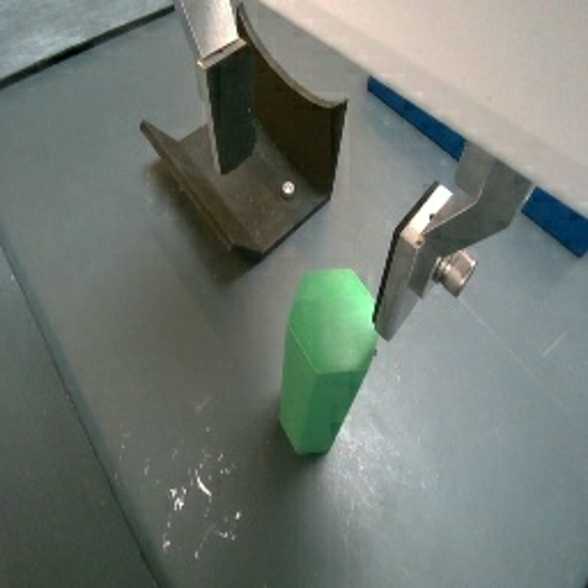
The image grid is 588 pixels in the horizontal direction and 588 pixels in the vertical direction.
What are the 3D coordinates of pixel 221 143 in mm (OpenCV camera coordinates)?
(-26, -45, 143)

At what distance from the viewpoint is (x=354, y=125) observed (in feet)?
1.140

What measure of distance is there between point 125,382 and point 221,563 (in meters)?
0.105

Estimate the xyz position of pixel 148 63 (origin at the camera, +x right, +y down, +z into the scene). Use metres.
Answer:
(-0.144, -0.179, 0.368)

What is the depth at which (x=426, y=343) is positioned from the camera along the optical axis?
0.845 ft

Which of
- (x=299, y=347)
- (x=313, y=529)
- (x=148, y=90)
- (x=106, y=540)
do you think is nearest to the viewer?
(x=299, y=347)

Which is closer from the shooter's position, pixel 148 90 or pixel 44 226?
pixel 44 226

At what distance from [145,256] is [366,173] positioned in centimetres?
19.5

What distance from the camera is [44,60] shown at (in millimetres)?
356

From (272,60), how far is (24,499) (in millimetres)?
271

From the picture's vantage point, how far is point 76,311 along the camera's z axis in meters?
0.253

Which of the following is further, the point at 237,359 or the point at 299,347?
the point at 237,359

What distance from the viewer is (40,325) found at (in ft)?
0.815

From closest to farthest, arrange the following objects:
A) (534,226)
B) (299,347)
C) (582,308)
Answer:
(299,347) → (582,308) → (534,226)

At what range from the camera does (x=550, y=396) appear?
24.6 cm

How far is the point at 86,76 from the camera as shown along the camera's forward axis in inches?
13.99

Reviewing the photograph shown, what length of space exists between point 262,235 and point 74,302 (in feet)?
0.465

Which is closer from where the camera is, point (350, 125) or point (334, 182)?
point (334, 182)

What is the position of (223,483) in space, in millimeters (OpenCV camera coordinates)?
(-38, 85, 213)

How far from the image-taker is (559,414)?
0.241 meters

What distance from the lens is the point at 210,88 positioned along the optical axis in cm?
12.9

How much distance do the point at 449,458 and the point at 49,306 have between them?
0.929 ft

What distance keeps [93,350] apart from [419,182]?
283 mm
